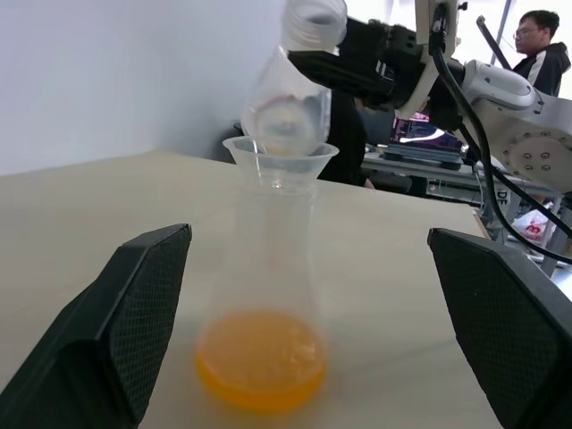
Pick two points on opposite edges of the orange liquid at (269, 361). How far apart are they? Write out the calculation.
True size ≈ 8.9 cm
Opposite edges: (195, 361), (324, 361)
Size in the image = 324 − 195 = 129 px
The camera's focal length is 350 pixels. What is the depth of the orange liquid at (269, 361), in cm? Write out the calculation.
Distance = focal length × true size / size in the image = 350 × 8.9 / 129 = 24.1 cm
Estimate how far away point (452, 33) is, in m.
0.22
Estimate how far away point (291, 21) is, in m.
0.23
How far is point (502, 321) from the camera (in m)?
0.07
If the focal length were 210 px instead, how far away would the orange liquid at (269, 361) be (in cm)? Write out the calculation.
Distance = focal length × true size / size in the image = 210 × 8.9 / 129 = 14.5 cm
